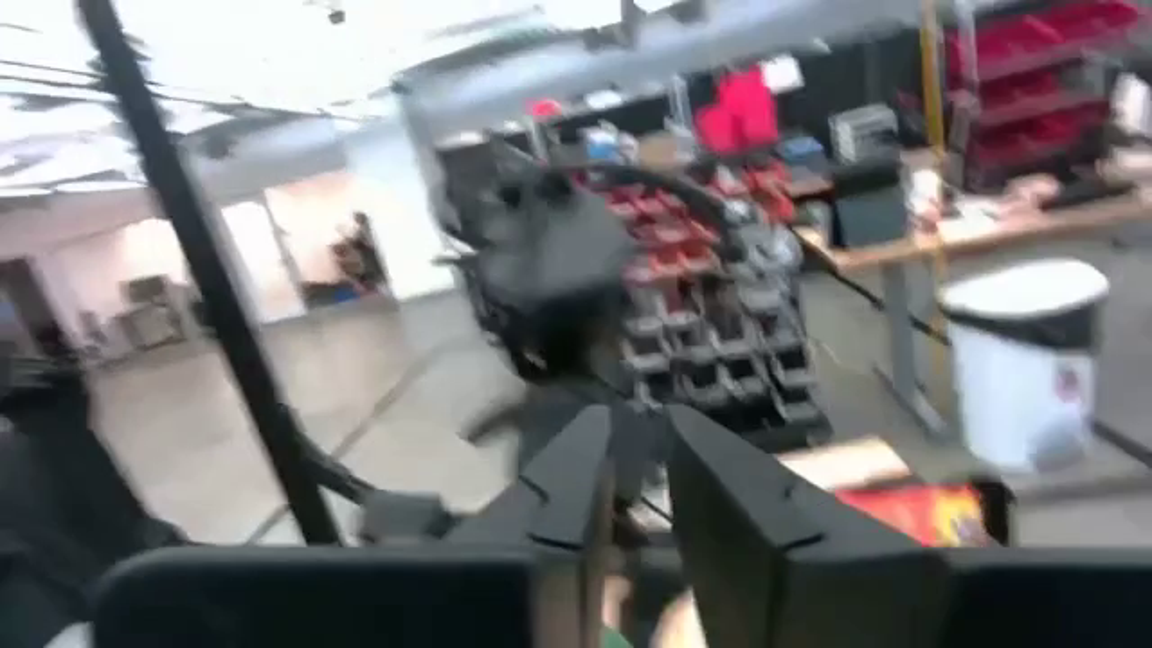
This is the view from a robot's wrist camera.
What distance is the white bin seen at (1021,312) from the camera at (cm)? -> 175.5 cm
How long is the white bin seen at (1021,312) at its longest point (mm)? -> 688 mm
